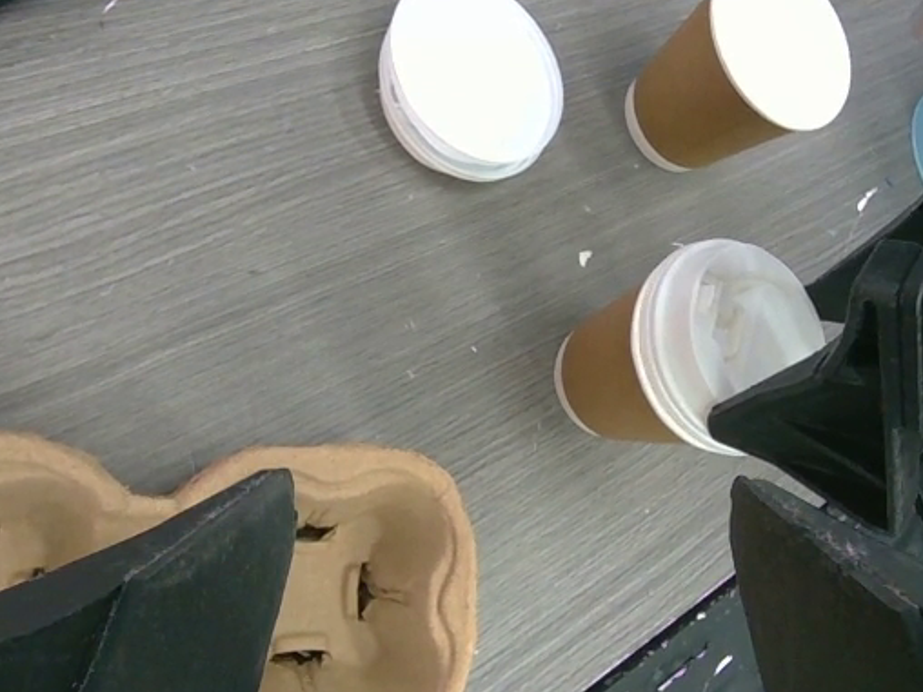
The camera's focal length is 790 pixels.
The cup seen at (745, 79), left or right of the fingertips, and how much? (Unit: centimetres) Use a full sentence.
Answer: The left-right offset of the cup seen at (745, 79) with respect to the end effector is 10.5 centimetres to the right.
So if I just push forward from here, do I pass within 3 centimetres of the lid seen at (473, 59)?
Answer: Nope.
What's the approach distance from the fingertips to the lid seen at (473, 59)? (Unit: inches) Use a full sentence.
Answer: The fingertips would draw level with the lid seen at (473, 59) after a forward move of 11.0 inches.
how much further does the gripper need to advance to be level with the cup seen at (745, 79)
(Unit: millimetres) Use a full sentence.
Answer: The cup seen at (745, 79) lies ahead of the gripper tips, along the gripper axis, by 258 millimetres.
